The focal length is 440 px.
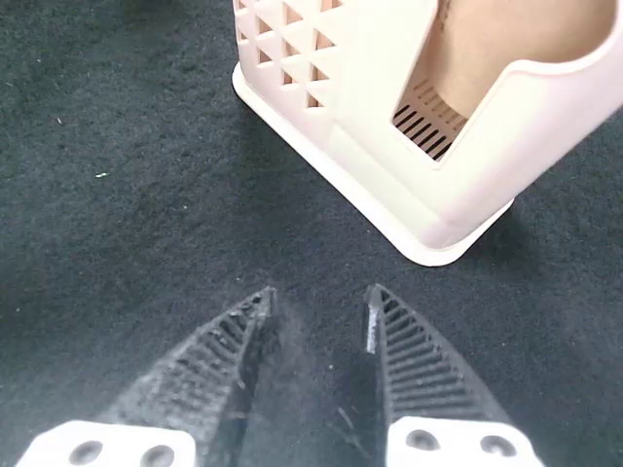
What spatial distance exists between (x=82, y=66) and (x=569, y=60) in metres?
0.207

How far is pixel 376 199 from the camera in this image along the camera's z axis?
0.194 metres

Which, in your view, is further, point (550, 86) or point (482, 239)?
point (482, 239)

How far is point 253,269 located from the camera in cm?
17.9

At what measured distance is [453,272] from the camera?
0.188 m

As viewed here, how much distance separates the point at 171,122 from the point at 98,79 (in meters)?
0.043

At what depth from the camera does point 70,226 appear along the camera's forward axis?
0.183 meters

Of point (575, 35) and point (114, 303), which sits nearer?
point (575, 35)

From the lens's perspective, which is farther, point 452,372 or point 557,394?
point 557,394

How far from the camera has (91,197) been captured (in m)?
0.188

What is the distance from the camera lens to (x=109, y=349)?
0.541 feet

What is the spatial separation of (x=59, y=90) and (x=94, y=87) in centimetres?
1.6

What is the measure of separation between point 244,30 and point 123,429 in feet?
0.531

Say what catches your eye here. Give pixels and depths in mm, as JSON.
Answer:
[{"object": "basket", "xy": [467, 174], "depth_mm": 141}]

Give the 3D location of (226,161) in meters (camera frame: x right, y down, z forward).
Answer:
(-0.036, -0.030, 0.198)

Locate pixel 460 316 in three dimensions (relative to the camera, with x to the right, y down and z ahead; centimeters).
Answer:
(6.3, 3.6, 18.0)

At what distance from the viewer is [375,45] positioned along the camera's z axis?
0.134 m

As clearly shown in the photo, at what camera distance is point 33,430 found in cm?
15.4
